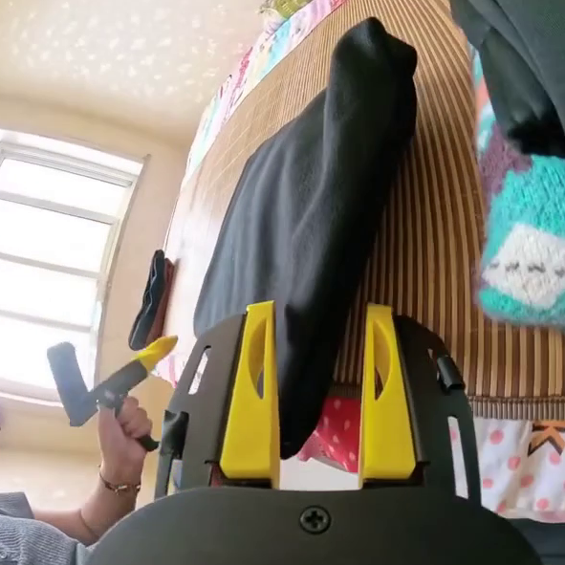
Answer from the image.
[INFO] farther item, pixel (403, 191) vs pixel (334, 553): Pixel (403, 191).
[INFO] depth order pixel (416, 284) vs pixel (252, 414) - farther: Pixel (416, 284).
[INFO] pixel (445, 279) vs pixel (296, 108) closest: Pixel (445, 279).
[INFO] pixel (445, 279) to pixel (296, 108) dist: 39 centimetres.
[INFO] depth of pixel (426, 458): 5 centimetres.
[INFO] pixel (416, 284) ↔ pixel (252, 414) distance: 13 centimetres.
